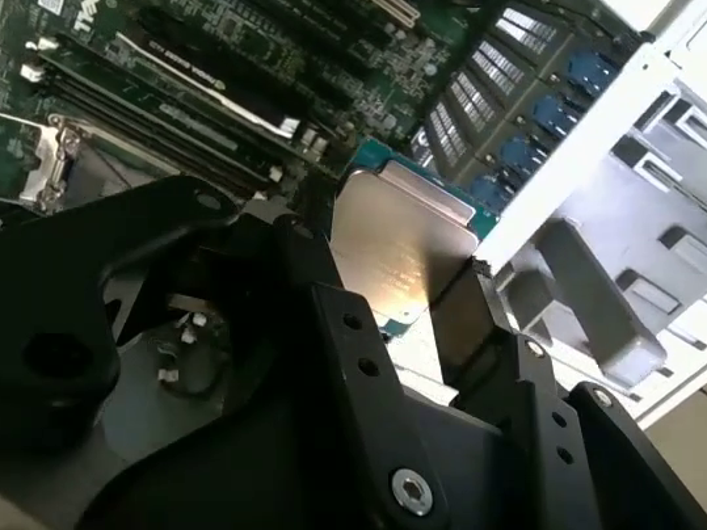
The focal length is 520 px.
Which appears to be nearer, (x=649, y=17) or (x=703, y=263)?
(x=649, y=17)

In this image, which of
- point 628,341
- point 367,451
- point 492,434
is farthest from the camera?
point 628,341

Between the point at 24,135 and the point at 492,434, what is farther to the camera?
the point at 24,135

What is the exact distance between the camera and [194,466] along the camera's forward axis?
6.3cm

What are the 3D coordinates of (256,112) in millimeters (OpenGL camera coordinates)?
(-47, 74, -252)

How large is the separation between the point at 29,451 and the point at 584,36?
0.21m

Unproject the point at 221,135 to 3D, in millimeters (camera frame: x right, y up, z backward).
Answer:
(-82, 80, -325)

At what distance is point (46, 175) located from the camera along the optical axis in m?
0.34

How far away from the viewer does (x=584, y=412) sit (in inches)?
4.29

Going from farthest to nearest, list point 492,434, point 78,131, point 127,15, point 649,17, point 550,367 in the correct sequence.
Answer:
point 78,131, point 127,15, point 649,17, point 550,367, point 492,434

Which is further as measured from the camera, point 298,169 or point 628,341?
point 298,169

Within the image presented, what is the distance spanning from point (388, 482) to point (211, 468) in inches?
0.85

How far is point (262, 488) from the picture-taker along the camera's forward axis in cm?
6.4

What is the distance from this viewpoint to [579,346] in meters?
0.45

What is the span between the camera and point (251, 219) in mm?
117

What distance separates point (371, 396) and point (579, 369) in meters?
0.46

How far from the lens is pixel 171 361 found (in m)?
0.40

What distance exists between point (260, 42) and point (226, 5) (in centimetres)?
2.6

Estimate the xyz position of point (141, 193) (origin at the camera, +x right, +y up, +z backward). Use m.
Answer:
(-0.040, 0.014, -0.100)

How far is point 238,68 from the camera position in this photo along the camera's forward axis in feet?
1.01

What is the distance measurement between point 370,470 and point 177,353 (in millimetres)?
370

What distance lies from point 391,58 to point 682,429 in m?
1.98

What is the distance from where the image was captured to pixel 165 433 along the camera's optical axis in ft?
1.15
